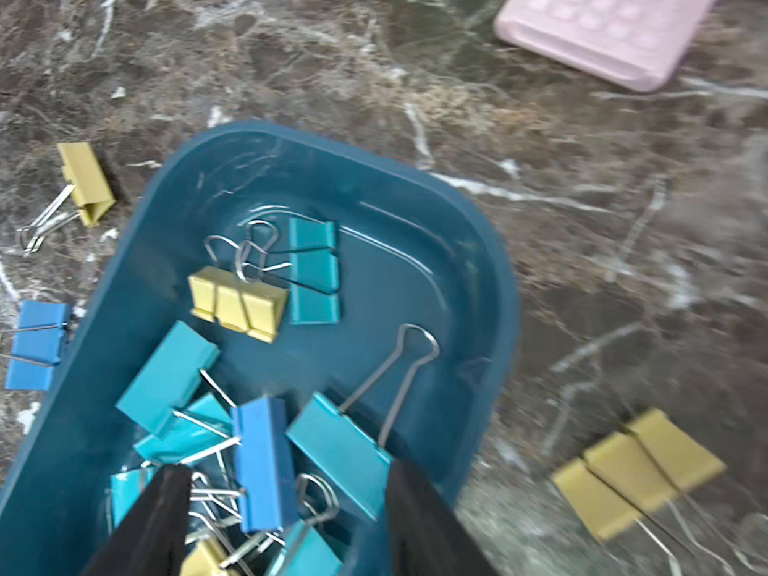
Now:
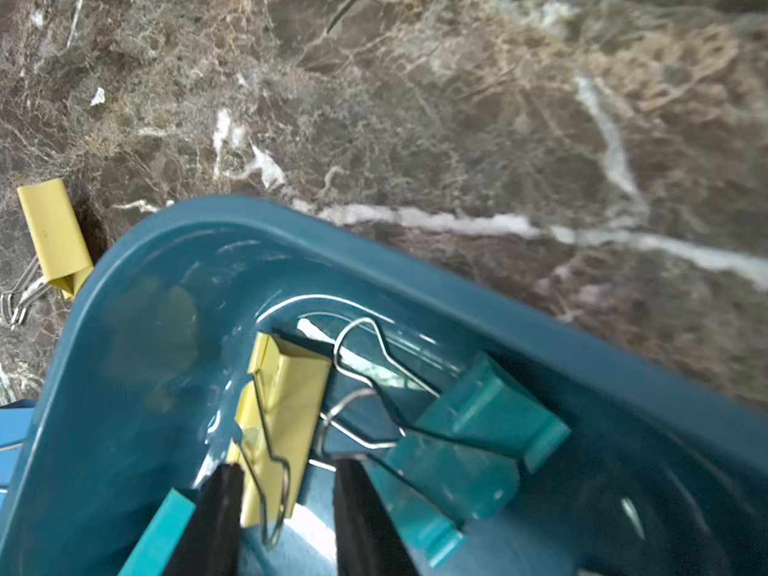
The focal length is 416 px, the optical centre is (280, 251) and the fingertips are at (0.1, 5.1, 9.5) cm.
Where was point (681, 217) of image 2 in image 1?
[446, 165]
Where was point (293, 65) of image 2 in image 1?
[262, 84]
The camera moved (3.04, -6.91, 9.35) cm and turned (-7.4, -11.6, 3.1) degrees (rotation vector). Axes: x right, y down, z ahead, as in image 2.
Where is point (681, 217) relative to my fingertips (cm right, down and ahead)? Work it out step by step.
Same point in image 1: (446, 165)
Lens distortion: small, but non-square pixels can throw off triangulation
Depth ≈ 10.2 cm
Right of the camera = (x - centre x) * depth / focal length = (681 - 280) * 10.2 / 416 = 9.8 cm
Down from the camera = (y - centre y) * depth / focal length = (217 - 251) * 10.2 / 416 = -0.8 cm
From the fingertips = (right, down, depth) - fingertips = (9.8, -0.8, 10.2) - (0.1, 5.1, 9.5) = (9.7, -5.9, 0.7) cm
Between the fingers? no
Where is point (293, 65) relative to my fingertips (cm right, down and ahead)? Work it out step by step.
Same point in image 1: (262, 84)
Lens distortion: small, but non-square pixels can throw off triangulation
Depth ≈ 16.0 cm
Right of the camera ≈ 0.5 cm
Down from the camera ≈ -6.7 cm
From the fingertips = (right, down, depth) - fingertips = (0.5, -6.7, 16.0) - (0.1, 5.1, 9.5) = (0.4, -11.8, 6.5) cm
Between the fingers? no
